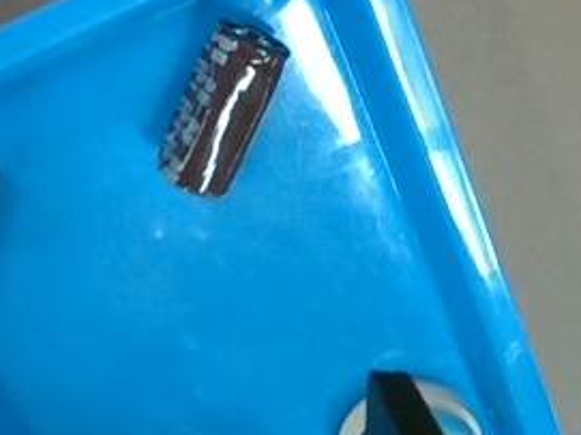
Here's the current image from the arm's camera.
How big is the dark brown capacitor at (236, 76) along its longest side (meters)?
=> 0.064 m
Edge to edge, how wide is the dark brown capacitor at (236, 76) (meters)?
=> 0.028 m
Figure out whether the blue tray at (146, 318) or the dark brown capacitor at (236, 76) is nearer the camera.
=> the dark brown capacitor
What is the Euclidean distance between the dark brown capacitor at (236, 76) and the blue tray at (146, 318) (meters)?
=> 0.126 m
